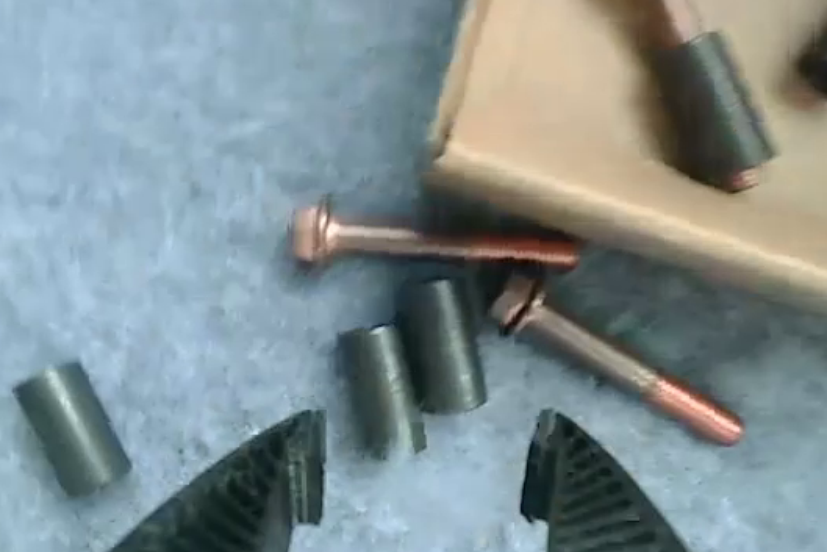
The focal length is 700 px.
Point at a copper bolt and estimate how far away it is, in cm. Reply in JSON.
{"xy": [522, 311], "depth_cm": 17.8}
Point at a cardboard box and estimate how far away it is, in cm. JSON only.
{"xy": [577, 179], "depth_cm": 14.1}
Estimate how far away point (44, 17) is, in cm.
19.5
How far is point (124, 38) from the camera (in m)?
0.19
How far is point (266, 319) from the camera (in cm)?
19.3
